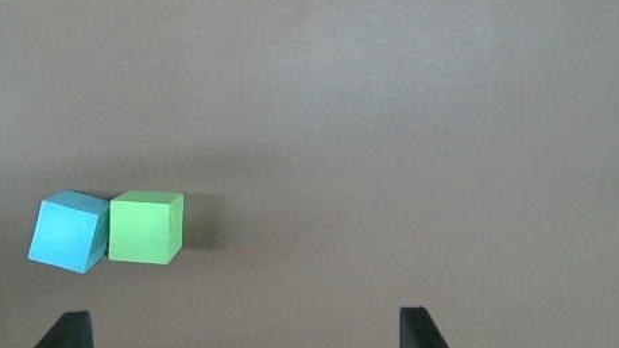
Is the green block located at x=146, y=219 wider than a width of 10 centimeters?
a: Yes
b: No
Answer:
b
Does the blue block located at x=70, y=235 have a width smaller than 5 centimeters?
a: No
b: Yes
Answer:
a
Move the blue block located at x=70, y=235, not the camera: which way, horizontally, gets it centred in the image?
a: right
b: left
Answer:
a
